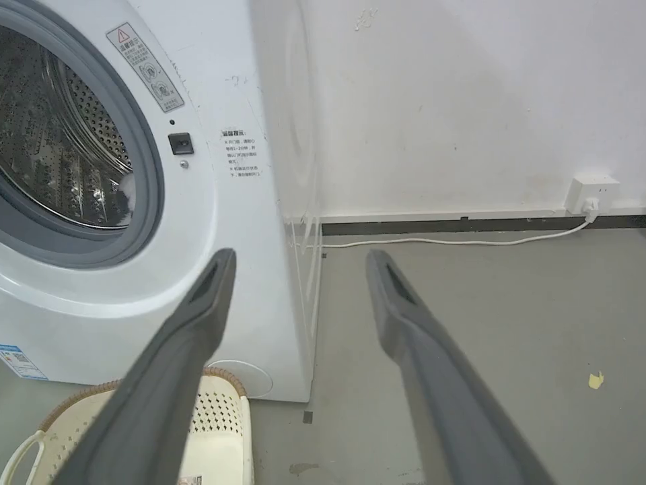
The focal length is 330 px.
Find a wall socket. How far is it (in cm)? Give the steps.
Location: (593, 186)
Edge pixels: (568, 194), (618, 194)
Size in the image = 618 - 568 = 50 px
True size ≈ 11.5 cm
Distance from the camera = focal length × true size / size in the image = 330 × 11.5 / 50 = 75.9 cm
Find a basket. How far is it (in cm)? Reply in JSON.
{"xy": [217, 455], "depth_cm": 52.5}
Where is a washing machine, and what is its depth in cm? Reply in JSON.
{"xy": [91, 137], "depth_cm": 63.0}
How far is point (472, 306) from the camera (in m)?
0.724
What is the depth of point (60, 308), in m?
0.508
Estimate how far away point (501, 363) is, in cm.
60.8
